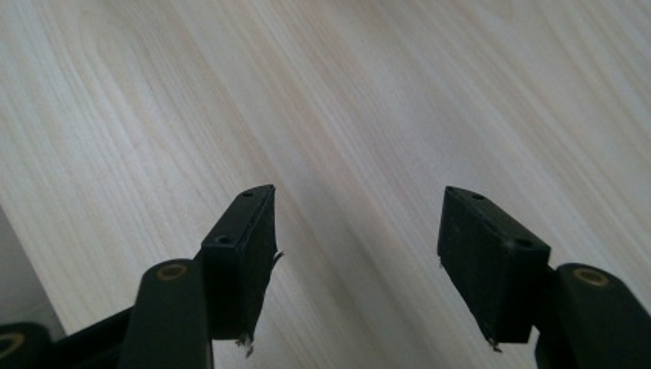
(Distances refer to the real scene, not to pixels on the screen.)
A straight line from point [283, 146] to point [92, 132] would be 8.3cm long.
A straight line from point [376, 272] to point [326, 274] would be 2.1cm long.
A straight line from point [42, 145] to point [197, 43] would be 8.0cm long.
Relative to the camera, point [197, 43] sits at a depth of 15.0cm.
